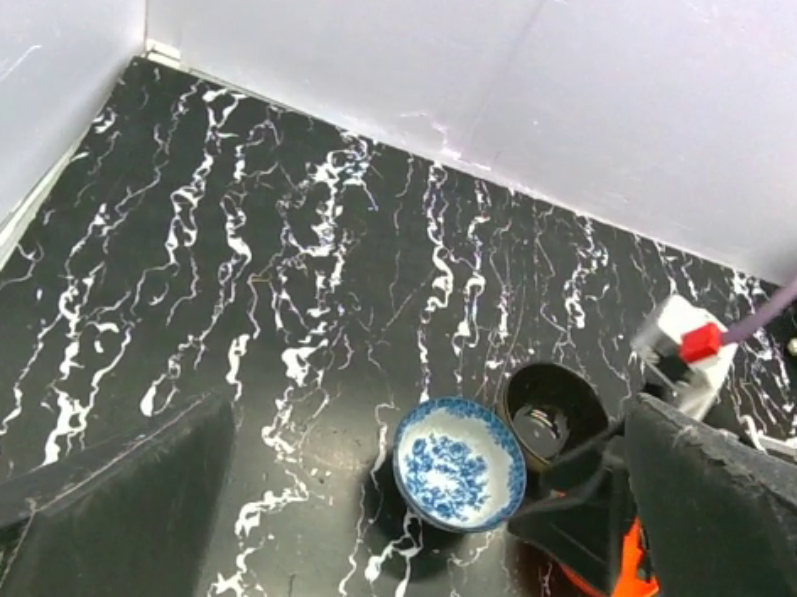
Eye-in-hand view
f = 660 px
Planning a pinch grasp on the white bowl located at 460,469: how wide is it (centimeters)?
Roughly 11 centimeters.
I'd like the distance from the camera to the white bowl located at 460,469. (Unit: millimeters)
590 millimeters or so.
